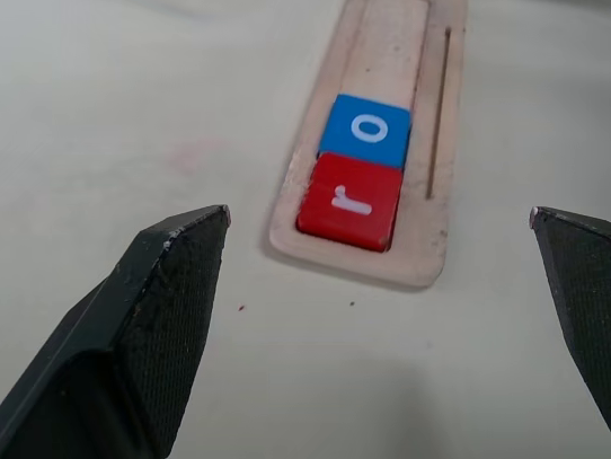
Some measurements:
Estimate depth: the blue block located at (366, 131). Answer in m.
~0.172 m.

how wide would u say the blue block located at (366, 131) is
Answer in m.
~0.031 m.

